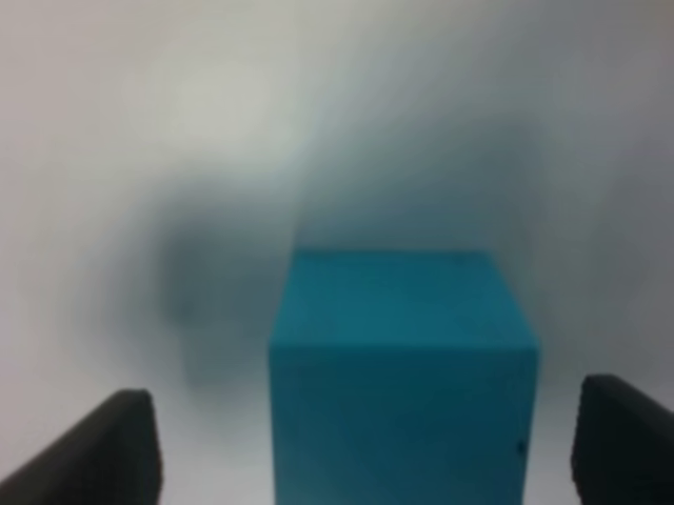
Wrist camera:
Is the point at [210, 161] more in the foreground than the blue cube at [400, 368]? Write 1 for yes and 0 for no.
Answer:
0
What's the distance to the point at [575, 235] from the camera position? Use inches.
Answer:
4.7
Using depth, how far is the point at [123, 243] from the blue cube at [400, 368]? Use inches.
Answer:
2.4
Compute the depth of the point at [411, 144] in camera coordinates. Use inches.
Answer:
4.5
